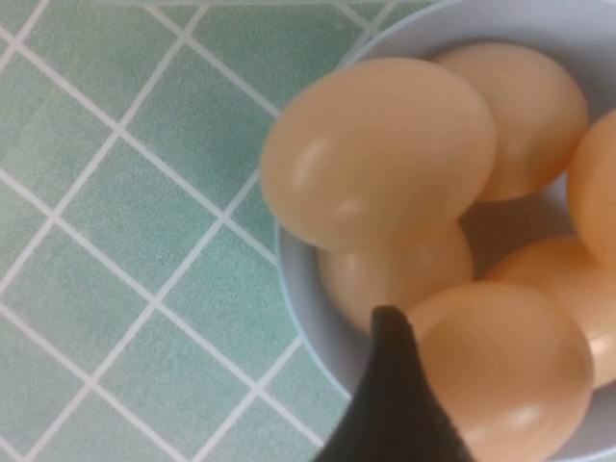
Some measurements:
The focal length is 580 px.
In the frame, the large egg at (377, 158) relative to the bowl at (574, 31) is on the left.
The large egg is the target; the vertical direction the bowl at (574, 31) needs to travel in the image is down.
